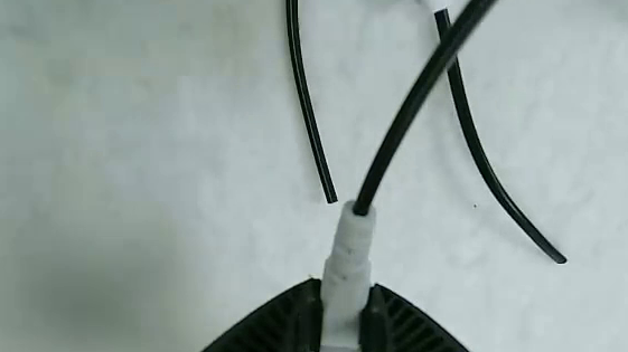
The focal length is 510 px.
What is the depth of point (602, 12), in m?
0.206
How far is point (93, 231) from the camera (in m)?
0.235
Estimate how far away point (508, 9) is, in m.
0.205
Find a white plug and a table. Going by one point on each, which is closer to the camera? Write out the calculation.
White plug: at (350, 243), depth ≈ 12.1 cm
Table: at (133, 136), depth ≈ 22.2 cm
Depths: 12.1 < 22.2
Answer: white plug
